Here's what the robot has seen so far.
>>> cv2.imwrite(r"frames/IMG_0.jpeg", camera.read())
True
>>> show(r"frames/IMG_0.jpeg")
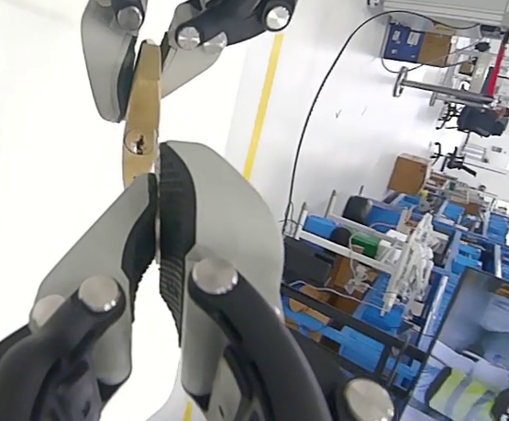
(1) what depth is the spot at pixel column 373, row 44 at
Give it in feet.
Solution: 12 feet
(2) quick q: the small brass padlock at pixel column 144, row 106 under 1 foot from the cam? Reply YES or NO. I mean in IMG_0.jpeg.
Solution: YES
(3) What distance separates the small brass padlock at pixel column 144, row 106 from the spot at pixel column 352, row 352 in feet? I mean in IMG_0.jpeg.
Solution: 10 feet
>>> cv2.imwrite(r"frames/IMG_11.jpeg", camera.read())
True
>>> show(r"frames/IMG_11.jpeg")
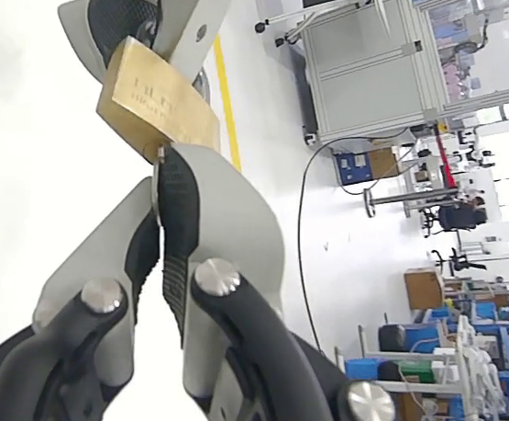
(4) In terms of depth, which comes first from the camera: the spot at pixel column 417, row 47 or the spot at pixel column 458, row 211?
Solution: The spot at pixel column 417, row 47
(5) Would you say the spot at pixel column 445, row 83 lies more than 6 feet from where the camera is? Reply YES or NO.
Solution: YES
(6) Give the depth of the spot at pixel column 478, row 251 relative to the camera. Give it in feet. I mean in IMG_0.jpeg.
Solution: 19 feet
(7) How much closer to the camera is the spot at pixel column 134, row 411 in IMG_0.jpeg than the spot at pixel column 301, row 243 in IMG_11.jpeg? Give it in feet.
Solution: 8 feet
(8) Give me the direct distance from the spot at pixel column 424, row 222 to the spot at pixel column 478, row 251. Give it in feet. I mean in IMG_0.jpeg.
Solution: 9 feet
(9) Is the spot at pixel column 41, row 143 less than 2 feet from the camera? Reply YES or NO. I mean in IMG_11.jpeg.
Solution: YES
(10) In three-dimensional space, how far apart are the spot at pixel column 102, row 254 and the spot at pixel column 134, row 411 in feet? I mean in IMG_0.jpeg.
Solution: 2 feet
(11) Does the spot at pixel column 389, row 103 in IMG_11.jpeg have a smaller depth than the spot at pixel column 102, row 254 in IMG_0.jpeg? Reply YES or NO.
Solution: NO
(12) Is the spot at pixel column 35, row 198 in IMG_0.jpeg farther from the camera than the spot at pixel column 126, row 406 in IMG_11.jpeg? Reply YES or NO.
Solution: NO
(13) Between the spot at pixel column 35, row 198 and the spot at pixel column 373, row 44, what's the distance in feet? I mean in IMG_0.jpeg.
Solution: 12 feet
